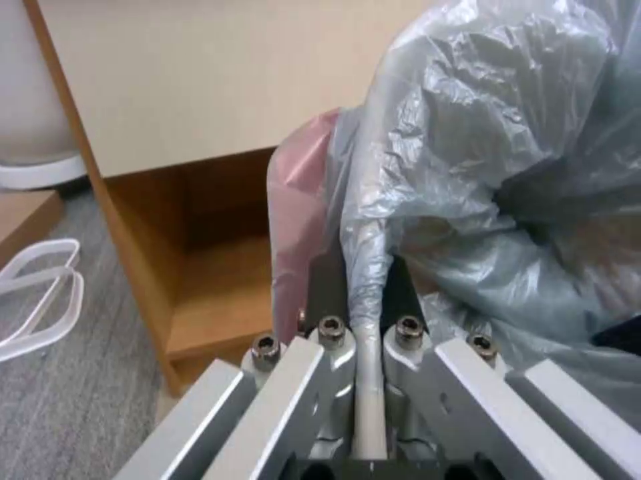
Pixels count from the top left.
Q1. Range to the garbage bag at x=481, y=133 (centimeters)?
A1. approx. 11.5 cm

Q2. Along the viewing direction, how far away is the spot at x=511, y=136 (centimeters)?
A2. approx. 11.6 cm

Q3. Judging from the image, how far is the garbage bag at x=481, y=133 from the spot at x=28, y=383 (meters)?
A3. approx. 0.695 m

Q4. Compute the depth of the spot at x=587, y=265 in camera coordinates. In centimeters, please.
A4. approx. 14.4 cm

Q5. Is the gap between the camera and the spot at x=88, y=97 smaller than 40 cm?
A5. yes

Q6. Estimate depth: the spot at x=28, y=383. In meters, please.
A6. approx. 0.523 m

